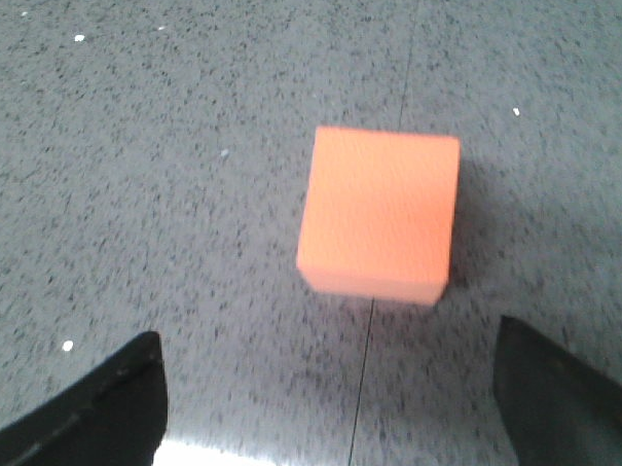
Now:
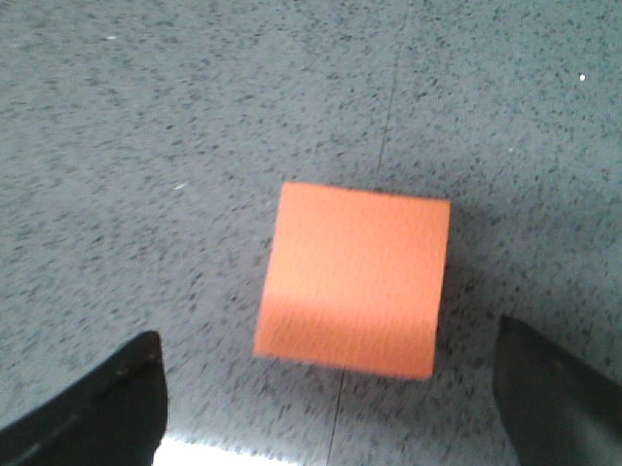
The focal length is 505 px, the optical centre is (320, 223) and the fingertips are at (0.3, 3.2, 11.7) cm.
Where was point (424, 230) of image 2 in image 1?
[436, 166]
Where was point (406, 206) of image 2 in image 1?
[421, 143]
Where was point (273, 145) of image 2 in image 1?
[305, 114]
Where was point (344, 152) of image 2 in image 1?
[367, 118]
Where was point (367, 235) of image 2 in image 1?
[388, 171]
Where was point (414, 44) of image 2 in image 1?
[427, 22]
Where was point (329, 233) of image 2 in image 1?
[356, 166]
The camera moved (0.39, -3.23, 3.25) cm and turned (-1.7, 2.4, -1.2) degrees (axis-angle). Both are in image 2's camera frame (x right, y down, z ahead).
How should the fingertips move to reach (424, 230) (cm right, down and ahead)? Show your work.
Match in image 1: (436, 166)
Lens distortion: small
With the camera's turn undone = (436, 166) rotated by (1.7, -2.4, 1.2) degrees = (416, 154)
Shift in y = 154 − 230 = -76 px
Pixels from centre = 154 − 223 = -69 px
Depth = (focal length × move down − pixels from centre × move ahead) ÷ shift = (505 × (-3.23) − (-69) × 3.25) ÷ (-76) = (-1631.15 − (-224.25)) ÷ (-76) = -1406.9 ÷ (-76) = 18.5 cm
Right of the camera = (x − centre x) × depth ÷ focal length = (424 − 320) × 18.5 ÷ 505 = 3.8 cm
Down from the camera = (y − centre y) × depth ÷ focal length = (230 − 223) × 18.5 ÷ 505 = 0.3 cm
From the fingertips = (right, down, depth) − fingertips = (3.8, 0.3, 18.5) − (0.3, 3.2, 11.7) = (3.5, -2.9, 6.8) cm
Would closing now pinch that exact spot? no
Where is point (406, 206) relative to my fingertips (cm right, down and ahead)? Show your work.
Match in image 1: (421, 143)
Lens distortion: small
With the camera's turn undone = (421, 143) rotated by (1.7, -2.4, 1.2) degrees = (401, 130)
Shift in y = 130 − 206 = -76 px
Pixels from centre = 130 − 223 = -93 px
Depth = (focal length × move down − pixels from centre × move ahead) ÷ shift = (505 × (-3.23) − (-93) × 3.25) ÷ (-76) = (-1631.15 − (-302.25)) ÷ (-76) = -1328.9 ÷ (-76) = 17.5 cm
Right of the camera = (x − centre x) × depth ÷ focal length = (406 − 320) × 17.5 ÷ 505 = 3.0 cm
Down from the camera = (y − centre y) × depth ÷ focal length = (206 − 223) × 17.5 ÷ 505 = -0.6 cm
From the fingertips = (right, down, depth) − fingertips = (3.0, -0.6, 17.5) − (0.3, 3.2, 11.7) = (2.7, -3.8, 5.8) cm
Would closing now pinch that exact spot? no
